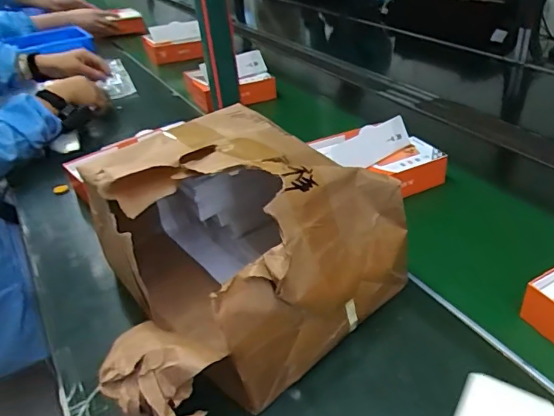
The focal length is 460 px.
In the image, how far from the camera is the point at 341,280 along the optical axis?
0.49m

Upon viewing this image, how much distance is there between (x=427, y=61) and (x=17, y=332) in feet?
4.92

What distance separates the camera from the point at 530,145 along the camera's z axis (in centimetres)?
87.7

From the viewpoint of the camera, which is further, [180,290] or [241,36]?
[241,36]

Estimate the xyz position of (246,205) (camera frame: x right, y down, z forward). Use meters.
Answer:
(-0.035, -0.004, 0.597)

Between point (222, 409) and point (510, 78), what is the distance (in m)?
1.32

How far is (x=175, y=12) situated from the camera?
213.2 cm

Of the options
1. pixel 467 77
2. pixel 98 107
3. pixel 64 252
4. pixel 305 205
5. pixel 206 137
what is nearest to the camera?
pixel 305 205

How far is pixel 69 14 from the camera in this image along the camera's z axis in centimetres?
158.8

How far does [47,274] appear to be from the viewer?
0.68 meters

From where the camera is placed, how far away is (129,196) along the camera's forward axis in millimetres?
506

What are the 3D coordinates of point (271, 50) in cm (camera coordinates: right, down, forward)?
(-1.2, -55.5, 162.0)

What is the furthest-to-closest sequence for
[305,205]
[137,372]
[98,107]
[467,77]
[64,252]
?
[467,77] > [98,107] > [64,252] > [305,205] > [137,372]

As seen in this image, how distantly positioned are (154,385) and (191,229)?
1.069ft

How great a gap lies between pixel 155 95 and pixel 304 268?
2.903ft

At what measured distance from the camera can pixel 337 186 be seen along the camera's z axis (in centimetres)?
46.9

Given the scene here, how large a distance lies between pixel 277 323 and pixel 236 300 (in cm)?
5.0

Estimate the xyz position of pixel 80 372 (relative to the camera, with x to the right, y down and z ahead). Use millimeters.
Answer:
(-206, 175, 543)

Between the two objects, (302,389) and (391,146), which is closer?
(302,389)

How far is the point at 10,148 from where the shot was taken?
34.72 inches

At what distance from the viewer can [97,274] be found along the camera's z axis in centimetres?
66.5

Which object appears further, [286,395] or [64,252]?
[64,252]

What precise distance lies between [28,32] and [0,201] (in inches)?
31.14
